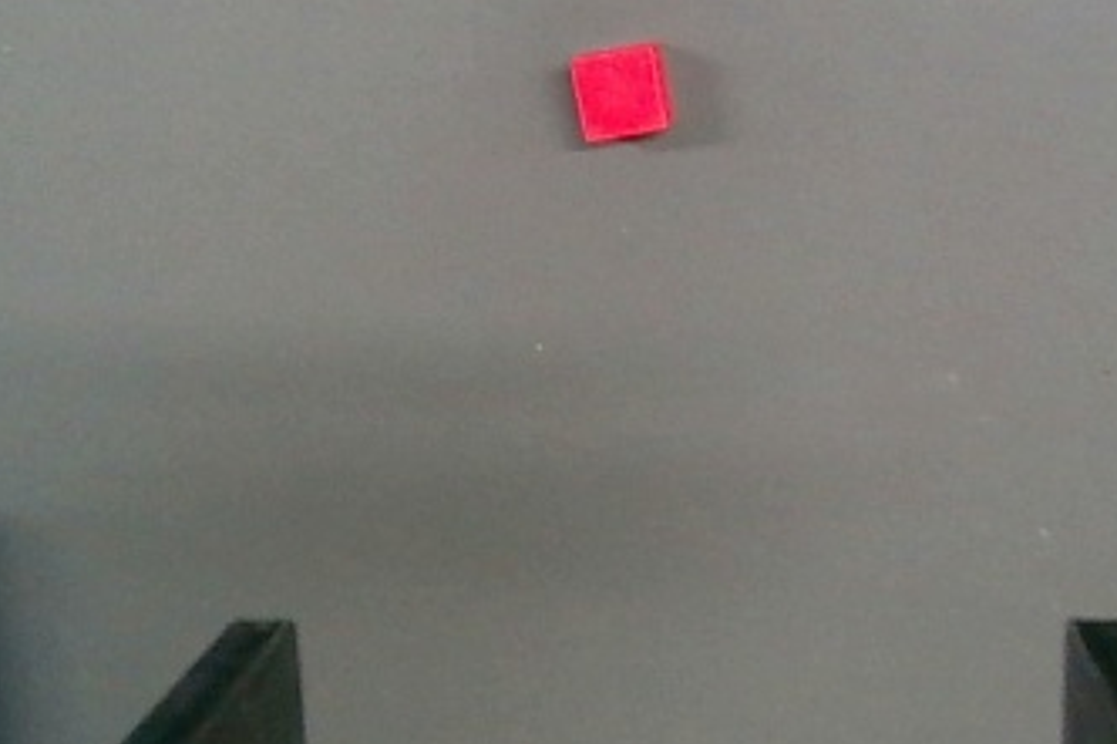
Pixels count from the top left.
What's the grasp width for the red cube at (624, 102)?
4.2 centimetres

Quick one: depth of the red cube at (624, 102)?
58.4 centimetres

